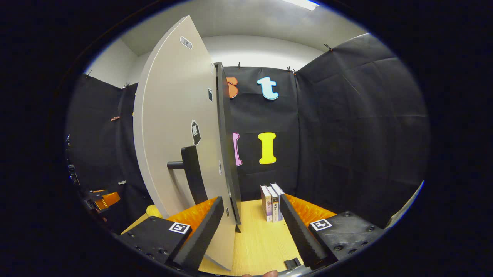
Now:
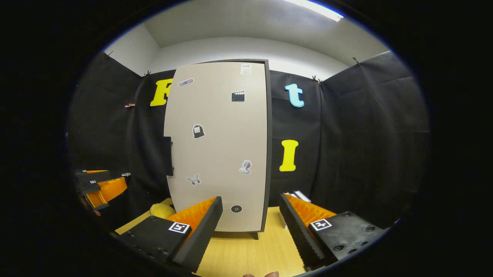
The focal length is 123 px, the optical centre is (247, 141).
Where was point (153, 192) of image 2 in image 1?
hidden
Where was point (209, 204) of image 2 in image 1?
on the gripper
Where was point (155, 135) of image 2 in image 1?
hidden
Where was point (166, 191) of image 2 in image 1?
hidden
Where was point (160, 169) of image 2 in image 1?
hidden
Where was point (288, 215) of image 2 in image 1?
on the gripper
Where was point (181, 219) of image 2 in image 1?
on the gripper
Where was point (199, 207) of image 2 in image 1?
on the gripper
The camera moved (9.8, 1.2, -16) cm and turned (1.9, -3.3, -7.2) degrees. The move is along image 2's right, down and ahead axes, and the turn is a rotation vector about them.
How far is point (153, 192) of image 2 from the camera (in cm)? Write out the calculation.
In image 1: hidden, so can't triangulate
Estimated depth ≈ 85.5 cm
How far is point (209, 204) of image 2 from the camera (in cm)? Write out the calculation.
In image 1: it moves with the camera, so can't triangulate
Estimated depth ≈ 13.0 cm
